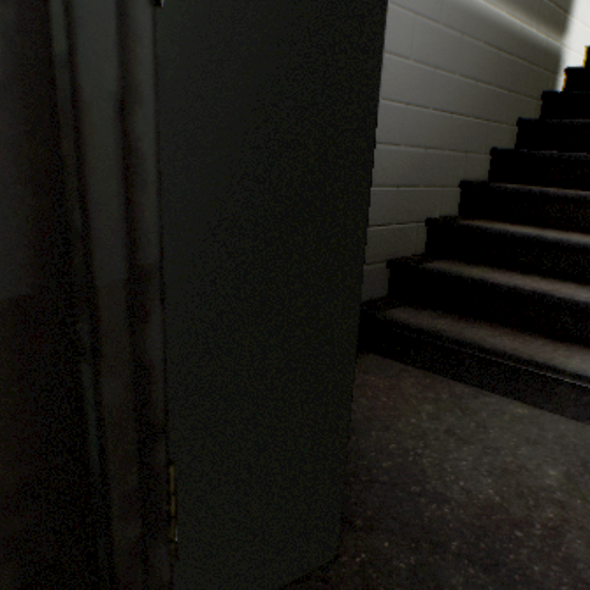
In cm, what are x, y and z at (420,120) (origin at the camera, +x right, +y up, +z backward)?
(56, 76, -255)

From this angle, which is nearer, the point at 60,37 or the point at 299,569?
the point at 60,37

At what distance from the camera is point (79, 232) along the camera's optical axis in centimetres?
62

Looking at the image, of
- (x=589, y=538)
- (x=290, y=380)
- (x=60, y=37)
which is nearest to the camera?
(x=60, y=37)

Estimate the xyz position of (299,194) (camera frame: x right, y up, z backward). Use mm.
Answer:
(10, 144, -850)

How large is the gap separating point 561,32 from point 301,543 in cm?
355

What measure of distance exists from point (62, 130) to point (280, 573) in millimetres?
826

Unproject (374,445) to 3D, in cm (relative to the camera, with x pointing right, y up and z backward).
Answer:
(24, -44, -159)

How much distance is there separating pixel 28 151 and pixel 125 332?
211mm

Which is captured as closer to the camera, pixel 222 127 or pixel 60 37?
pixel 60 37

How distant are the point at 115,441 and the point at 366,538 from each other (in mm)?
720

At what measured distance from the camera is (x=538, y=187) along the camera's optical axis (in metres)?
2.88

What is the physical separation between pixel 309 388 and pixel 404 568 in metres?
0.47

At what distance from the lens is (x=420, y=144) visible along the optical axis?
2.59 metres

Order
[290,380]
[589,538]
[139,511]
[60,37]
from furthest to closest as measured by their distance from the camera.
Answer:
[589,538], [290,380], [139,511], [60,37]

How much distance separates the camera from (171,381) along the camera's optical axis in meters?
0.79

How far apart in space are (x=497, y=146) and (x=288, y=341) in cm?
269

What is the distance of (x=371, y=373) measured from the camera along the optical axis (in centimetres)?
215

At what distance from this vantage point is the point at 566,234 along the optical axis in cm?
245

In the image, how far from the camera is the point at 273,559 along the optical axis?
0.99 m

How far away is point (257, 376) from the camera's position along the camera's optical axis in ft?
2.88

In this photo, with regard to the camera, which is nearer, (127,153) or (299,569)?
(127,153)

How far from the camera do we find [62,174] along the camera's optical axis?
62cm
